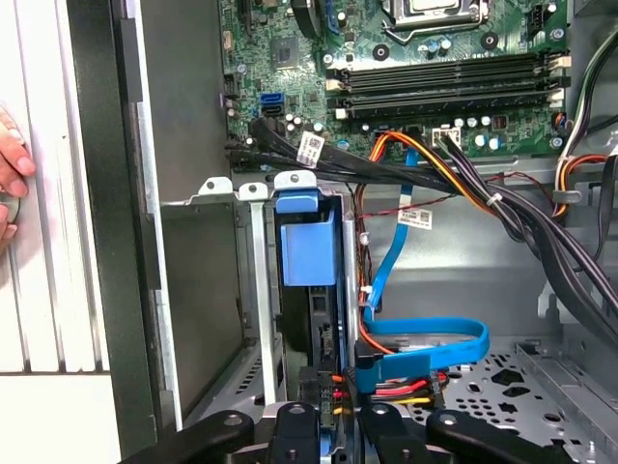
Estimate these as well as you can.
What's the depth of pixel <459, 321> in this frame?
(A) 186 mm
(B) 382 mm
A
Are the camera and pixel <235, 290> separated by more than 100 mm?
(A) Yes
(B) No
A
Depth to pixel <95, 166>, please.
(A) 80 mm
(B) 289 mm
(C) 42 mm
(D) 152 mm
D
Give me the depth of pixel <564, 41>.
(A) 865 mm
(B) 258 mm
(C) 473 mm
B
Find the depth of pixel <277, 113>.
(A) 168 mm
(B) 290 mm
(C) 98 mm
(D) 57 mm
B
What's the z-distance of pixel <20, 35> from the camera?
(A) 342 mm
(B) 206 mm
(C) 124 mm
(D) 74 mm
A
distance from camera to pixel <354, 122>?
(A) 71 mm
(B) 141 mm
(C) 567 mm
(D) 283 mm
D
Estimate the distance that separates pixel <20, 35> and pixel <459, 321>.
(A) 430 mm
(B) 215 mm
A
